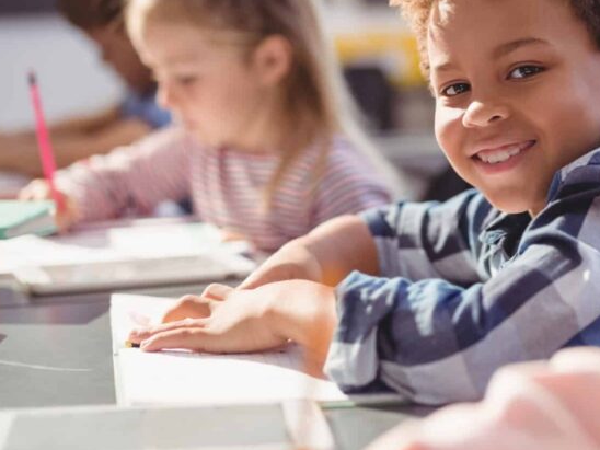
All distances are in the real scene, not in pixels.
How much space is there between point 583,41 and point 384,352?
35 cm

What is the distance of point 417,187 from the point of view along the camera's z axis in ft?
9.25

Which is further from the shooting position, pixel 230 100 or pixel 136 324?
pixel 230 100

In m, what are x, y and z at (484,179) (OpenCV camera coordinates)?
(0.16, -0.04, 1.08)

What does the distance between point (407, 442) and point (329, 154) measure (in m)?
1.21

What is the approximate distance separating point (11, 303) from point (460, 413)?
745mm

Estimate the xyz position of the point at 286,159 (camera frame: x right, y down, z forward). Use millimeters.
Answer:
(-21, -99, 1838)

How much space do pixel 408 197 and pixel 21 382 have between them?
1545mm

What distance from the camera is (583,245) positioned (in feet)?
2.86

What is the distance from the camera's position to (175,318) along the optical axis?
1.10 metres

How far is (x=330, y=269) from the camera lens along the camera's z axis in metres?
1.23

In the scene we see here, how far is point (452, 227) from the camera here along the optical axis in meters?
1.24

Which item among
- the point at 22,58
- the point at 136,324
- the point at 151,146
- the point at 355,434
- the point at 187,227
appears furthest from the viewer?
the point at 22,58

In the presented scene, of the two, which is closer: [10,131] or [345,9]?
[10,131]

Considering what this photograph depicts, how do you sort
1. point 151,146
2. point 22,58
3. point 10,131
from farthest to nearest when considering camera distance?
point 22,58 > point 10,131 > point 151,146

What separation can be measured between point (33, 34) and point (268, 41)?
253 centimetres

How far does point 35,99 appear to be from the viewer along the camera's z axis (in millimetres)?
1689

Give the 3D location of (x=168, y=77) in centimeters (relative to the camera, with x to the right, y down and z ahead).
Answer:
(-20, -23, 188)

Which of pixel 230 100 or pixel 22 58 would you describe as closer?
pixel 230 100

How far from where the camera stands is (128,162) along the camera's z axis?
2.08 m

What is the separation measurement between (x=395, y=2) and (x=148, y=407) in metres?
0.51

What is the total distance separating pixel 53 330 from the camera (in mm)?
1145

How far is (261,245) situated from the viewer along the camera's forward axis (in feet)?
5.28
